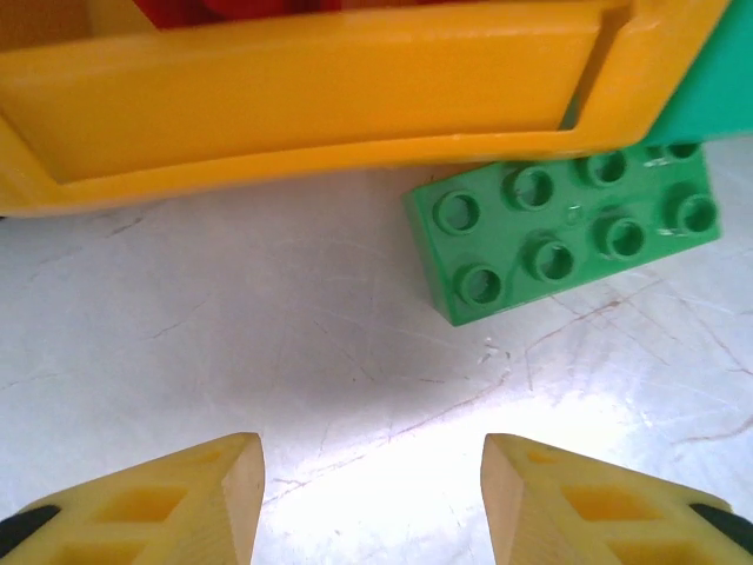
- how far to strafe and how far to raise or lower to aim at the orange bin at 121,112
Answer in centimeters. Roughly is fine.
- 4 centimetres left, then 7 centimetres up
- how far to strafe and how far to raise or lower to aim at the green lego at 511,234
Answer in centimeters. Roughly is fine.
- 3 centimetres right, then 4 centimetres up
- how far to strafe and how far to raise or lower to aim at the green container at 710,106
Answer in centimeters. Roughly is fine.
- 6 centimetres right, then 7 centimetres up
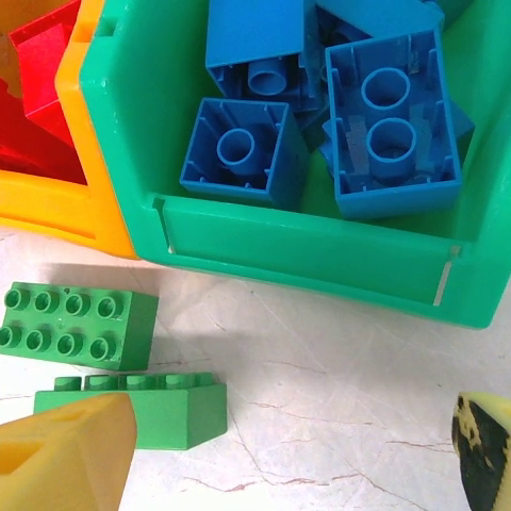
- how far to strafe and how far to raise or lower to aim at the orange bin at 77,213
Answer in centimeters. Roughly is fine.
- 8 centimetres left, then 2 centimetres up
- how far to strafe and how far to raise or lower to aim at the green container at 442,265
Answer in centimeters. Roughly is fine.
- 4 centimetres right, then 2 centimetres up
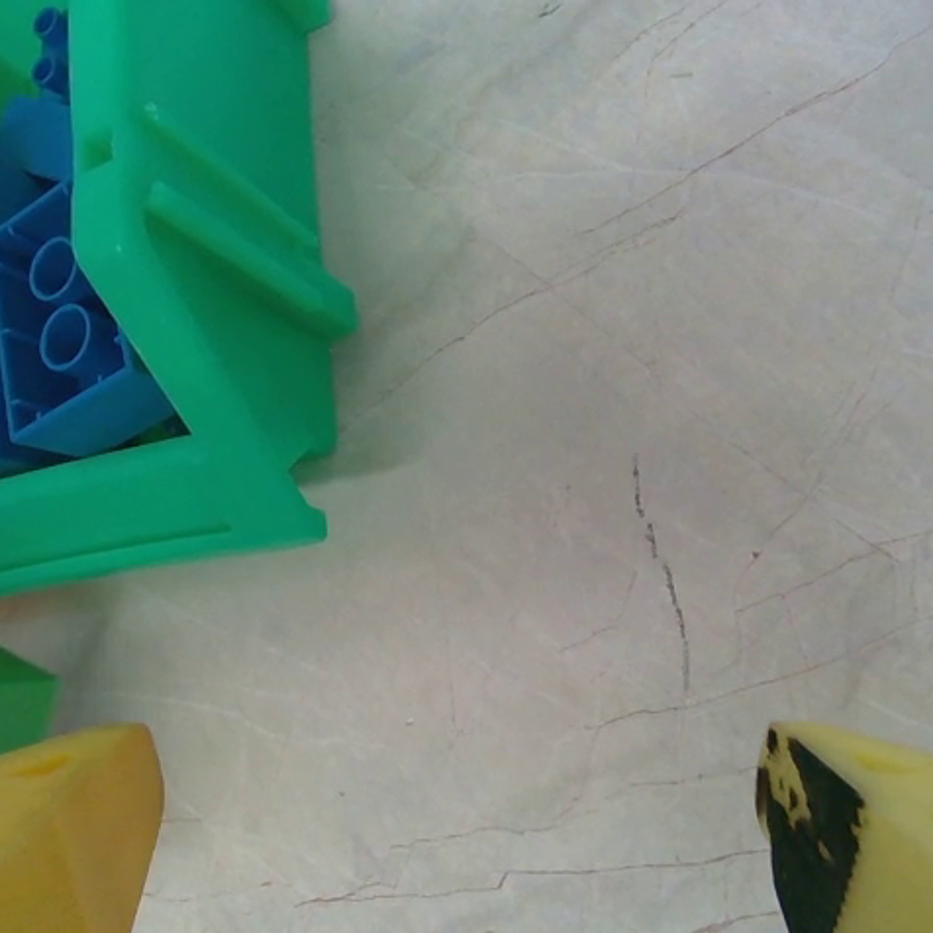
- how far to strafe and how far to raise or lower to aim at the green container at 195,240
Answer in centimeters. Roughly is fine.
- 4 centimetres left, then 5 centimetres up
